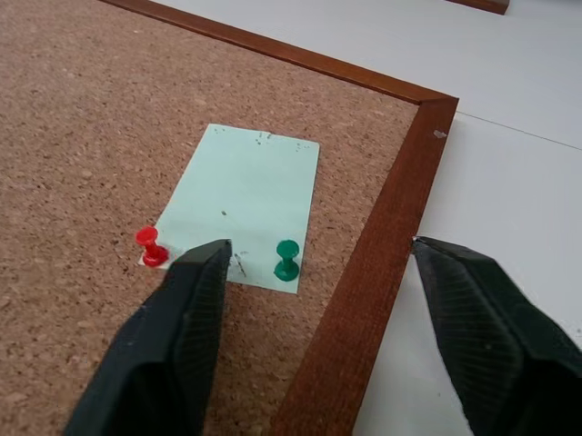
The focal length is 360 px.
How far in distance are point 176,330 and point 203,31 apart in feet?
0.682

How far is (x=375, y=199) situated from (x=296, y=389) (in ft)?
0.256

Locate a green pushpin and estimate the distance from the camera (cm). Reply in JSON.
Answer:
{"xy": [288, 259], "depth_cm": 10.6}

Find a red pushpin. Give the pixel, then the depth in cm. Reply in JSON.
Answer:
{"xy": [150, 246], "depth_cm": 10.6}

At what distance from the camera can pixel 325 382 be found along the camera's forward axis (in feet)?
0.299

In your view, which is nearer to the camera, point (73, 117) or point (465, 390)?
point (465, 390)

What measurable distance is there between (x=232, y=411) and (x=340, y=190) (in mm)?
87

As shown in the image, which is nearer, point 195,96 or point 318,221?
point 318,221

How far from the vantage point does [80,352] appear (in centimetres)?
9.2

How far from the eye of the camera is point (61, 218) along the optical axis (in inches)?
4.66

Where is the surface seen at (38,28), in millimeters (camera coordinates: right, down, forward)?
(-143, -109, 203)

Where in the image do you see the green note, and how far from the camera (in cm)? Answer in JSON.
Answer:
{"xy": [238, 205], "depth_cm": 13.0}

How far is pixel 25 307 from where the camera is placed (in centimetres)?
9.8

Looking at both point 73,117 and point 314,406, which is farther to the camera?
point 73,117

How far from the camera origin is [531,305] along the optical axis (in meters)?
0.067

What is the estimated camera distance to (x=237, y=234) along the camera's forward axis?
0.398 ft

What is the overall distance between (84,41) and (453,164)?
0.694 ft

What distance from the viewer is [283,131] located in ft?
0.533

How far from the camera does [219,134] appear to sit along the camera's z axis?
155mm

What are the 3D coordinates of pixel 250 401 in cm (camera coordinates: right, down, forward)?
(-0.9, 4.6, 8.9)
